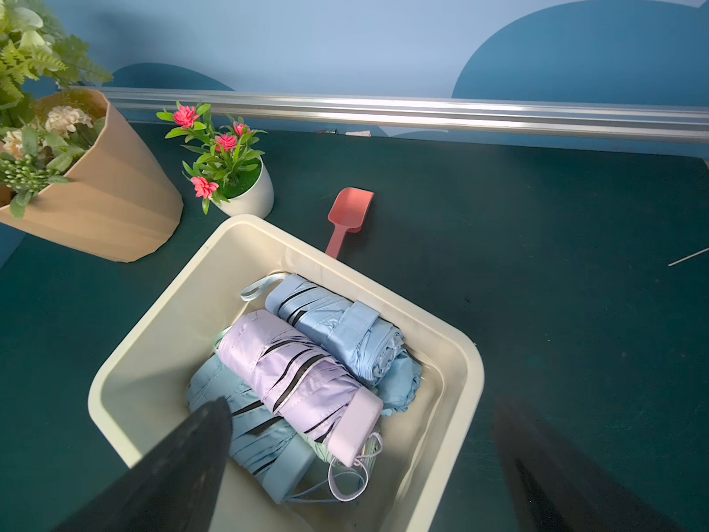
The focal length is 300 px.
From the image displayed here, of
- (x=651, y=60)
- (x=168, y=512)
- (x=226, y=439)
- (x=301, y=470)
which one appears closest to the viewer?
(x=168, y=512)

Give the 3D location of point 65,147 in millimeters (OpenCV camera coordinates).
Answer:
(-367, -141, 376)

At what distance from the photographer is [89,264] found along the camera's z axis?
1.722ft

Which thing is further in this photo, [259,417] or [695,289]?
[695,289]

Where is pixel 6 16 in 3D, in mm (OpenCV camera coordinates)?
(-363, -242, 302)

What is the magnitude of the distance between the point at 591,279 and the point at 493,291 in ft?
0.411

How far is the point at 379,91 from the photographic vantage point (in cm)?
48.4

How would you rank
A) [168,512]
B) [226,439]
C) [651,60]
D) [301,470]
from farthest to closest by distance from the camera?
[651,60], [301,470], [226,439], [168,512]

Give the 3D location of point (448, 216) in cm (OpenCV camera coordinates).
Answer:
(14.6, -7.3, 45.8)

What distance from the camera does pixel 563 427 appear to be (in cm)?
32.9

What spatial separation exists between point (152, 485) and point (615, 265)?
508mm

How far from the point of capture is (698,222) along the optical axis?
39.7 centimetres

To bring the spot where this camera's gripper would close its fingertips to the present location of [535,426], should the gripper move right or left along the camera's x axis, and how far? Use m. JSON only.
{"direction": "right", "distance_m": 0.045}

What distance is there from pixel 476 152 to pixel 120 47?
661 mm

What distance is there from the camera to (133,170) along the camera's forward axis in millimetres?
439

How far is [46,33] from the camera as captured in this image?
32.7 cm

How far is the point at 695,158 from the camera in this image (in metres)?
0.437

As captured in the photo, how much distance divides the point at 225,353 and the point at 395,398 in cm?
17.5

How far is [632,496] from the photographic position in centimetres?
6.5

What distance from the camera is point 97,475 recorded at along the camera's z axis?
0.378 metres

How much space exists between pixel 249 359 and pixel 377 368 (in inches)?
4.77

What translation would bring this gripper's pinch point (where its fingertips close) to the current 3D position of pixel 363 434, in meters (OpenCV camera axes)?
(0.002, 0.082, 0.155)

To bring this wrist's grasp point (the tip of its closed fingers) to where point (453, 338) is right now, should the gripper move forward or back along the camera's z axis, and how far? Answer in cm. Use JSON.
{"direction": "forward", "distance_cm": 15.2}

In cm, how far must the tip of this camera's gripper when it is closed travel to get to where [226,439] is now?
4.8

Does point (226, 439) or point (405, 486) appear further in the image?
point (405, 486)

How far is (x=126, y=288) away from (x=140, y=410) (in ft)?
0.918

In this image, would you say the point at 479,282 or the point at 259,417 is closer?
the point at 259,417
